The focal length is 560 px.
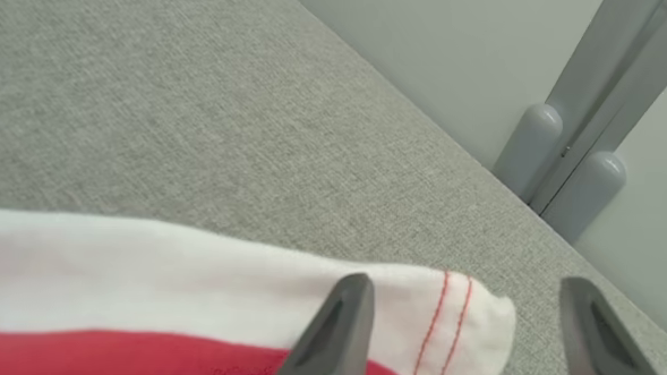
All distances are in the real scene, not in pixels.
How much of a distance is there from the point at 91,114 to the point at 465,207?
12.9cm

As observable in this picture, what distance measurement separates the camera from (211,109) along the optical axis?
8.23 inches

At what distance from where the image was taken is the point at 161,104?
0.20m

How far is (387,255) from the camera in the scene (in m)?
0.18

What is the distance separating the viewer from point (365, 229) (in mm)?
189

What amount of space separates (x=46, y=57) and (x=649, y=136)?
0.41 metres

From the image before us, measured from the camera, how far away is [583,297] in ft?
0.31

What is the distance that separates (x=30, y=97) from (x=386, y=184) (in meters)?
0.11

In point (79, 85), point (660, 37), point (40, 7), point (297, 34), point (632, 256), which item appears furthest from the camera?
point (632, 256)

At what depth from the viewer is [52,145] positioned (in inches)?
7.13

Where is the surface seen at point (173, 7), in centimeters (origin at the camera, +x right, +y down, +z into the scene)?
(-6.1, -7.0, 24.4)

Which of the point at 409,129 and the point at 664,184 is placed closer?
the point at 409,129

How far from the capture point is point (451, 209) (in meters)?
0.21

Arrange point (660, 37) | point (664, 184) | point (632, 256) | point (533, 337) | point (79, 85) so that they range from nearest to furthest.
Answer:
1. point (533, 337)
2. point (79, 85)
3. point (660, 37)
4. point (664, 184)
5. point (632, 256)

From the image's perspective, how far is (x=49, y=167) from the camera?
17.6 cm

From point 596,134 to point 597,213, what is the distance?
0.08 meters

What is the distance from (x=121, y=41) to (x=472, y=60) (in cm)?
36.1

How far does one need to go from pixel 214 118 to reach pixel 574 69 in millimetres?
345

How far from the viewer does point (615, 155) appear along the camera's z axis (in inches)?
17.62

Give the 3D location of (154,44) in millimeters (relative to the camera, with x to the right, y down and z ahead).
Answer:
(-63, -51, 224)

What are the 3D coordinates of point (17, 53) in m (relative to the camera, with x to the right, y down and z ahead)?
(-0.099, -0.042, 0.204)

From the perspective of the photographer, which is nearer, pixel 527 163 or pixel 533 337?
pixel 533 337

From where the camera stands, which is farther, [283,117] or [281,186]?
[283,117]
